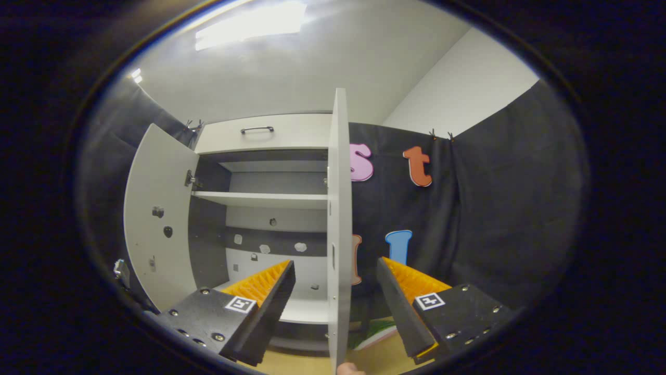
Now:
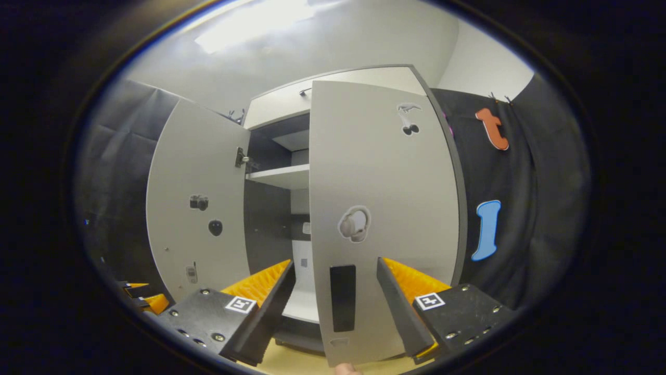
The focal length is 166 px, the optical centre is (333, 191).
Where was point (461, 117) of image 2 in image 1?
[387, 156]
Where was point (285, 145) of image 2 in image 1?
[228, 168]
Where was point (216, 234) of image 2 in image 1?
[168, 236]
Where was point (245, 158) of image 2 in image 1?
[192, 179]
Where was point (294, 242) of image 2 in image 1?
[227, 250]
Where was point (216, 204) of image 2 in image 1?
[169, 214]
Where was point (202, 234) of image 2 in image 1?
[159, 236]
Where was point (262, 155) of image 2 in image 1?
[205, 177]
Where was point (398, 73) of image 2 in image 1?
[323, 122]
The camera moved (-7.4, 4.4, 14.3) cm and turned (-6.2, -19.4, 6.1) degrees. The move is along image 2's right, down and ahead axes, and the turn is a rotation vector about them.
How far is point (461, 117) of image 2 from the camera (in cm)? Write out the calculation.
Same point in image 1: (387, 156)
Lens distortion: too large to triangulate
Estimated depth ≈ 54.7 cm
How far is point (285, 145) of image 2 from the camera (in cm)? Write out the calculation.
Same point in image 1: (228, 168)
Lens distortion: too large to triangulate
Estimated depth ≈ 61.0 cm
